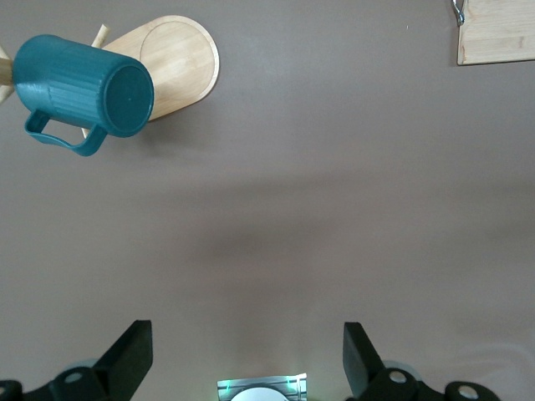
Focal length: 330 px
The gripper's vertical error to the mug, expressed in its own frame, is 15.5 centimetres up.
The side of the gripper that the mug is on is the left.
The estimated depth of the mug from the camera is 28.2 centimetres.
